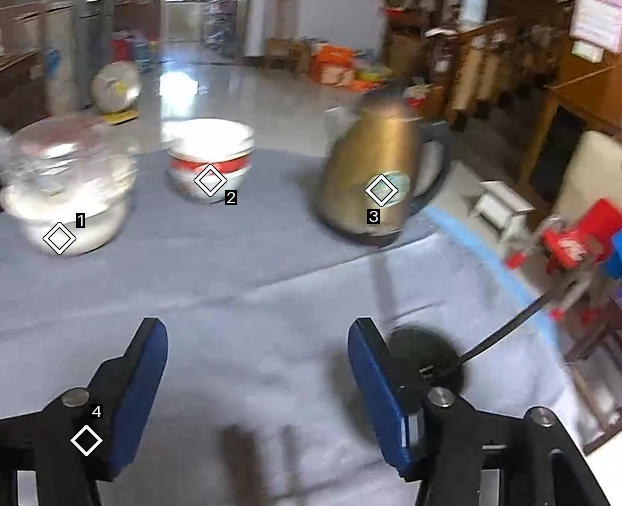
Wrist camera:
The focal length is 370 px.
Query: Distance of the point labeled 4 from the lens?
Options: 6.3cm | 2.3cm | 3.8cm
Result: 6.3cm
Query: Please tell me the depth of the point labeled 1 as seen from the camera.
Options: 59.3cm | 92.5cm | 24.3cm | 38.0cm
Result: 38.0cm
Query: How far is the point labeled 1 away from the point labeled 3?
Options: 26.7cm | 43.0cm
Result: 43.0cm
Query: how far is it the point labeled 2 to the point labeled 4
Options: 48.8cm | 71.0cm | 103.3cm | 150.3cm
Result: 48.8cm
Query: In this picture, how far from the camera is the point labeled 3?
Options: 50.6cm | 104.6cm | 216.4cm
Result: 50.6cm
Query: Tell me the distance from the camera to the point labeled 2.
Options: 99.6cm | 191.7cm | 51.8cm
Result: 51.8cm
